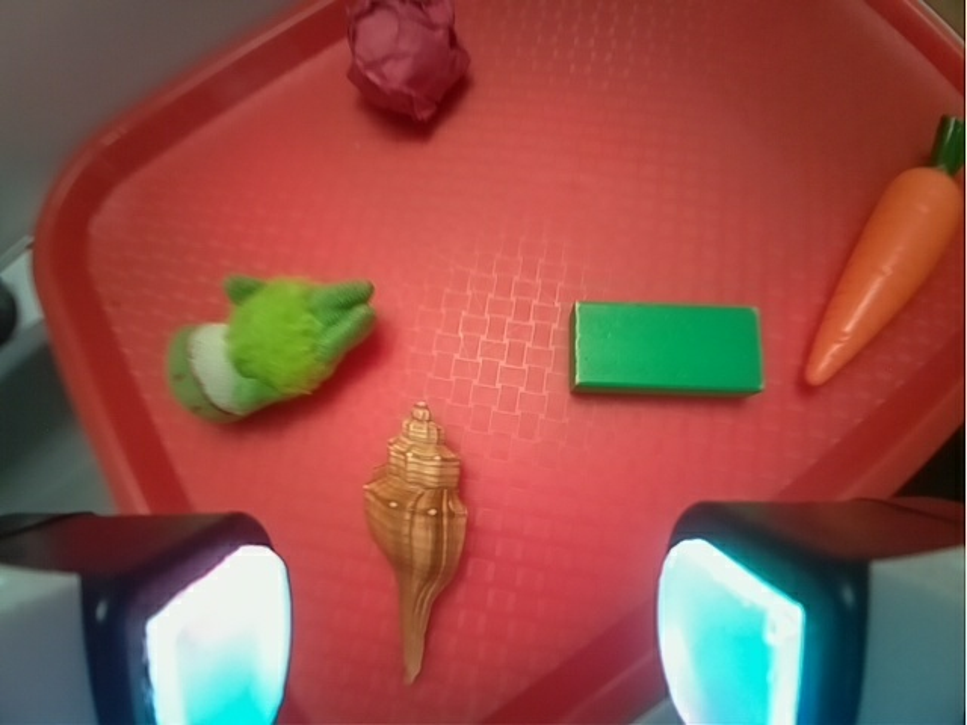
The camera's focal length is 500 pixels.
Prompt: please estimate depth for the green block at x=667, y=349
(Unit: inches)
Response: 6.3 inches

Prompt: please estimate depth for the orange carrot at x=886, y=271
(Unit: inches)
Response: 6.2 inches

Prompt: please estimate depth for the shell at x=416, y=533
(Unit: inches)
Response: 5.6 inches

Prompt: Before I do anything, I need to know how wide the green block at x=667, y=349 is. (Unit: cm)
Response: 3.0 centimeters

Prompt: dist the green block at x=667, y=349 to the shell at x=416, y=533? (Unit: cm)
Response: 9.8 centimeters

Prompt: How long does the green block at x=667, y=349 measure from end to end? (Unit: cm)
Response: 6.2 centimeters

